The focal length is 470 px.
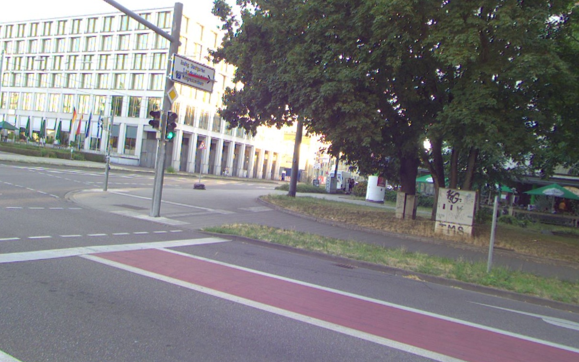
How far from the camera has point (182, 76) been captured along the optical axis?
557 inches

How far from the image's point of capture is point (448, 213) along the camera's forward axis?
53.9 feet

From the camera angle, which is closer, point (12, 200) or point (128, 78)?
point (12, 200)

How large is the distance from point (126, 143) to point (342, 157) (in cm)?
5758

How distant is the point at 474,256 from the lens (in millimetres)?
13823

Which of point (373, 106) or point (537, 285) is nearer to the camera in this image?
point (537, 285)

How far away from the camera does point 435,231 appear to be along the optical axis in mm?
16649

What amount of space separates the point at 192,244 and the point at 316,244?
3369 mm

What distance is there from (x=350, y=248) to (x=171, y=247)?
4.90m

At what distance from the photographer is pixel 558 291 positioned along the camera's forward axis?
9.46 m

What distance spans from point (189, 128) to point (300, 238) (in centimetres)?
6195

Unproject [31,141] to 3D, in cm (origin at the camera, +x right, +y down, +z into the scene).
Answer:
(-4068, -599, 7102)

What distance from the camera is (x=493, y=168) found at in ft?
117

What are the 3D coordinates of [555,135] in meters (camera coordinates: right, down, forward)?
(8.37, -1.38, 16.08)

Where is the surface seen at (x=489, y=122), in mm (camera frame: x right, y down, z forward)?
(5084, -1441, 12774)

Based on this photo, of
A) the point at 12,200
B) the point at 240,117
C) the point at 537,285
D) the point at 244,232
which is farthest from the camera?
the point at 240,117

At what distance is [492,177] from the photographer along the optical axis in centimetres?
3516

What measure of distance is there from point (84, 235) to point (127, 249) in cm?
154

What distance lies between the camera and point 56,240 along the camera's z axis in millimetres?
8319

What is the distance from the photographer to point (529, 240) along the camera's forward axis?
17035mm

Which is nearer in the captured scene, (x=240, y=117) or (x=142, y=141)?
(x=240, y=117)

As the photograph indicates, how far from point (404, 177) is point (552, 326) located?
589 inches

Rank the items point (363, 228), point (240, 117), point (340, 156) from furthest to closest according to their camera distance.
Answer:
1. point (340, 156)
2. point (240, 117)
3. point (363, 228)
